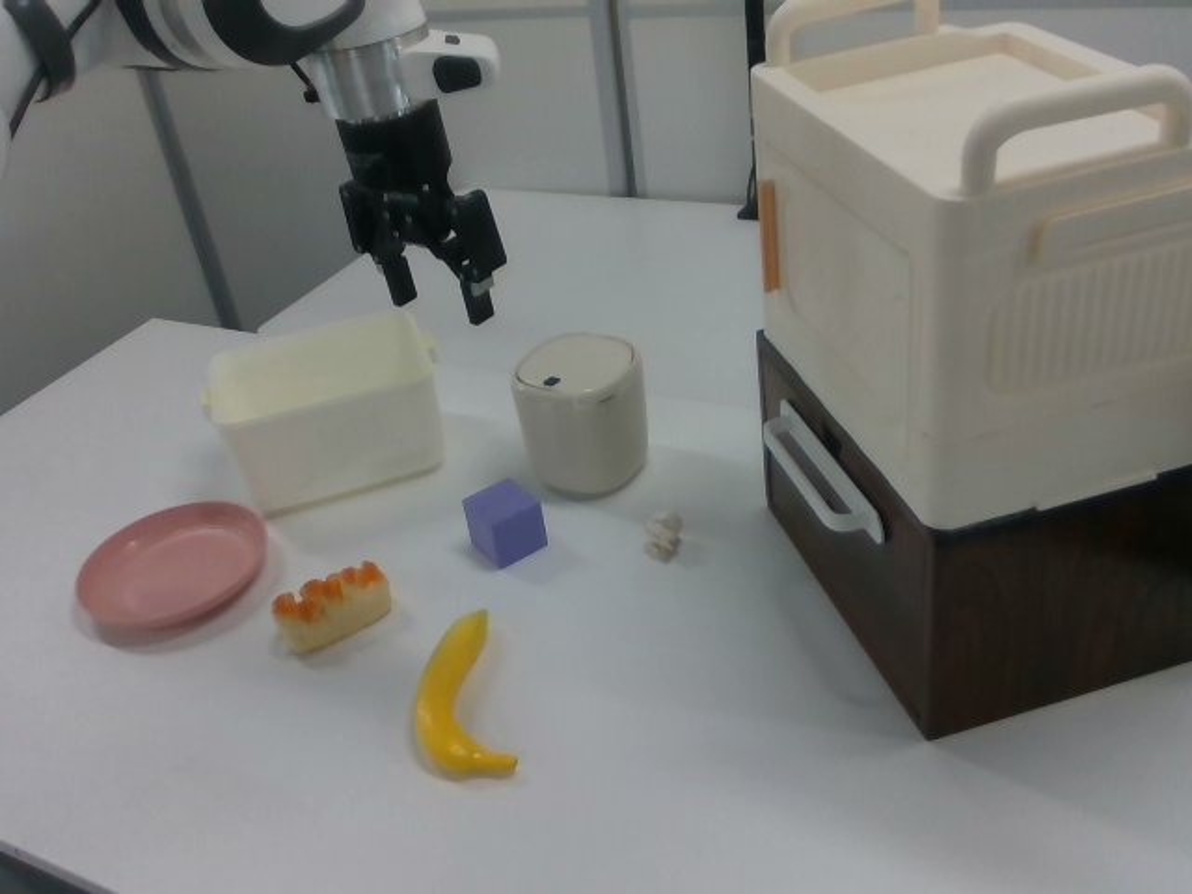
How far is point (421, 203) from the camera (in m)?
0.83
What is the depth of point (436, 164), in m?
0.82
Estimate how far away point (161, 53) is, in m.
0.73
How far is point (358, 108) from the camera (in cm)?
77.9
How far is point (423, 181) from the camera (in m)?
0.82
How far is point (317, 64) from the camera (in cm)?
77.3
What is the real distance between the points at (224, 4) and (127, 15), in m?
0.09
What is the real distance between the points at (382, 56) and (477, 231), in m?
0.14
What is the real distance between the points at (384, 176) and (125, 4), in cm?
19.4
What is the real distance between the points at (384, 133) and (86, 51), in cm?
19.3
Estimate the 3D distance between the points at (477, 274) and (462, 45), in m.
0.16
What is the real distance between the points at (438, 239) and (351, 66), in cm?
13.8
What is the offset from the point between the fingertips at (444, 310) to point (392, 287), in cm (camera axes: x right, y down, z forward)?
-4.4, -1.9, 1.0
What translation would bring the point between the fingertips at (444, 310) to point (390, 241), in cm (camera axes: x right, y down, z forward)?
-4.0, -5.2, -1.8
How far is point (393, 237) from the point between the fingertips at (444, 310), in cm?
6.9
